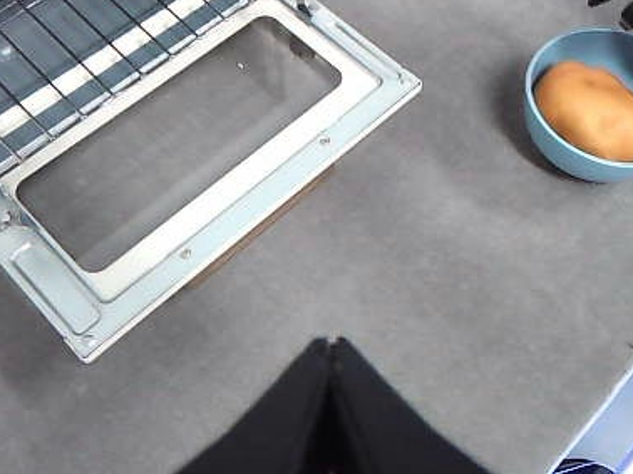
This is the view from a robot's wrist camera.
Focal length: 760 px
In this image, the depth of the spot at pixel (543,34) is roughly 61.4 cm.
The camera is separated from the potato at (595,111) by 51.4 cm.
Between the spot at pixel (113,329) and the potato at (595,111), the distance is 34.5 cm.
